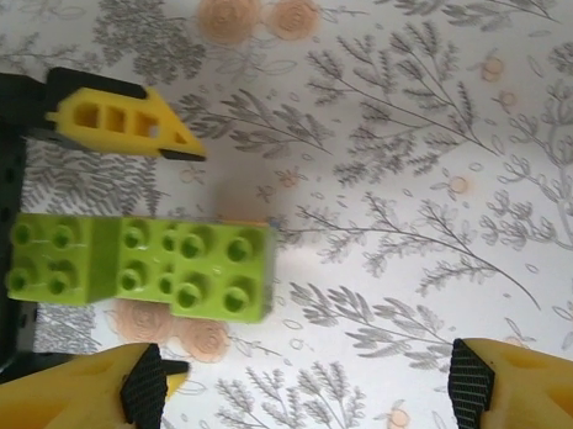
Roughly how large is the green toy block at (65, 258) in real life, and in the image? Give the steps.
True size ~ 3.8 cm
Endpoints: (12, 254), (118, 263)
Apparent size = sqrt((118 - 12)**2 + (263 - 254)**2) = 106 px
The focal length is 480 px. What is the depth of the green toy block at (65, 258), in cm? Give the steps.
Depth = focal length * true size / apparent size = 480 * 3.8 / 106 = 17.2 cm
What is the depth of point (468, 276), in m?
0.263
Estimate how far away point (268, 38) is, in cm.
29.4
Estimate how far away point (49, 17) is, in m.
0.323
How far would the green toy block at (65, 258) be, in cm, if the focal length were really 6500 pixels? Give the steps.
Depth = focal length * true size / apparent size = 6500 * 3.8 / 106 = 233.0 cm
